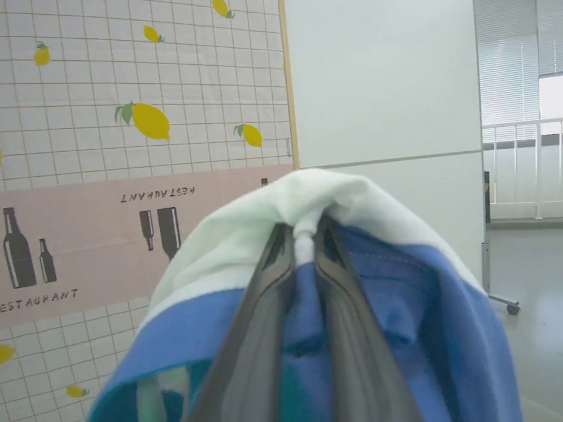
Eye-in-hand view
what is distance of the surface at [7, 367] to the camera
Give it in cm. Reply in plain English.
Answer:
From where the picture was taken, the surface at [7, 367] is about 52.9 cm away.
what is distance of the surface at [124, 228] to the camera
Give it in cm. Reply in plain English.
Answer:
From where the picture was taken, the surface at [124, 228] is about 60.0 cm away.
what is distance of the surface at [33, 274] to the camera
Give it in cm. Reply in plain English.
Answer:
From where the picture was taken, the surface at [33, 274] is about 55.2 cm away.
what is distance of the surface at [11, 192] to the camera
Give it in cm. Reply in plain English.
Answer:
From where the picture was taken, the surface at [11, 192] is about 51.7 cm away.
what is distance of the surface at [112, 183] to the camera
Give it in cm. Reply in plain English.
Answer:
From where the picture was taken, the surface at [112, 183] is about 57.9 cm away.
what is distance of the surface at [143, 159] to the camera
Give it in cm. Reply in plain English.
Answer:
From where the picture was taken, the surface at [143, 159] is about 59.2 cm away.
